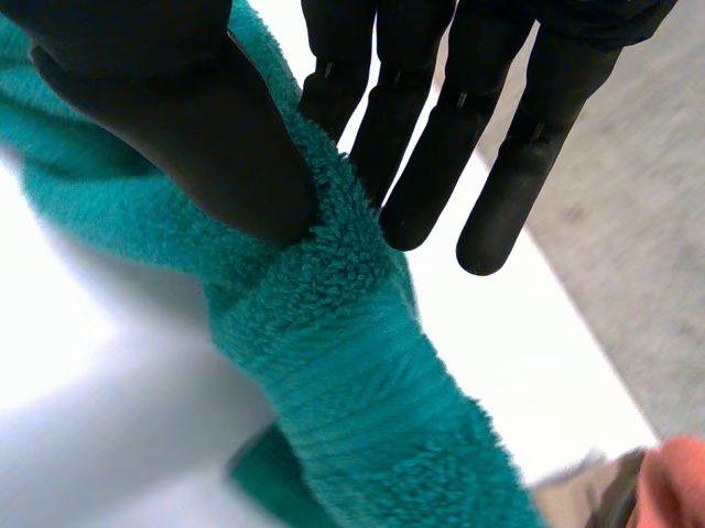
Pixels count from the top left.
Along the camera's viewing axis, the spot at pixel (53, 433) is 188 millimeters out.
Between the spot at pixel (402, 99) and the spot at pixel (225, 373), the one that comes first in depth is the spot at pixel (402, 99).
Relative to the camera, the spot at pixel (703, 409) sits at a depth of 555 millimeters.
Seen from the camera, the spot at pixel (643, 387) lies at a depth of 595 millimeters.
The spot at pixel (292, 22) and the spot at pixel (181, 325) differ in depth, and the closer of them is the spot at pixel (181, 325).
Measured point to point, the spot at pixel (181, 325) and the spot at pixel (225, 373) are 37 millimeters apart.
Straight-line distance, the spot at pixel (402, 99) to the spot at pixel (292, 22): 461 millimeters.
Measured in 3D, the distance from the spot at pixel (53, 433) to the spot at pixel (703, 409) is 702 millimeters.
